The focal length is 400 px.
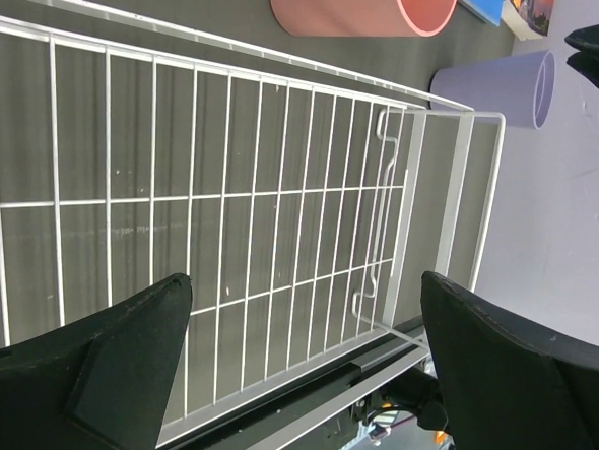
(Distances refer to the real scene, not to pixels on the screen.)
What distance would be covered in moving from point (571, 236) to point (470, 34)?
1.254 feet

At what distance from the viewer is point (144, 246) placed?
293 millimetres

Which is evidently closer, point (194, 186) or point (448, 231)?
point (194, 186)

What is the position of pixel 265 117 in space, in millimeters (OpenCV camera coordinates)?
(-29, -93, 344)

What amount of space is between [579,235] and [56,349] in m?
0.785

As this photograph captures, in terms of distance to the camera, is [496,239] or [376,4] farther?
[496,239]

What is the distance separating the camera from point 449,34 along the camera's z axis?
0.525 metres

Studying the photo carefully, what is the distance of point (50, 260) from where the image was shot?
9.91 inches

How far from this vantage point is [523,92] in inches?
16.63

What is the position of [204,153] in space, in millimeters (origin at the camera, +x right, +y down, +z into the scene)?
(-74, -56, 312)

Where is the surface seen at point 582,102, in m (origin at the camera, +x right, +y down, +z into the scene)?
(0.467, -0.203, 0.649)

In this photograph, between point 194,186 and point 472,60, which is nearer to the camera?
point 194,186

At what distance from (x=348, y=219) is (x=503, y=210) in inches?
17.46

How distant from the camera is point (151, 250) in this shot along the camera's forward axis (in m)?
0.297

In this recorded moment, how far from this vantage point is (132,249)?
0.288 meters

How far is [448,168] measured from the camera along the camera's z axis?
1.959ft

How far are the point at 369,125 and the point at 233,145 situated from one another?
181 millimetres

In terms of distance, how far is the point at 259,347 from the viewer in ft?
1.308

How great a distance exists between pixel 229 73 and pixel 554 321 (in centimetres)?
71.0

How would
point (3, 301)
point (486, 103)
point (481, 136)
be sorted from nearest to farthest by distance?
1. point (3, 301)
2. point (486, 103)
3. point (481, 136)

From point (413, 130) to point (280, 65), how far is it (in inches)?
6.72

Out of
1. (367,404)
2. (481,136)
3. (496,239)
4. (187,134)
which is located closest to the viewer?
(187,134)

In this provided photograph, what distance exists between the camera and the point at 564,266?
68.1 cm
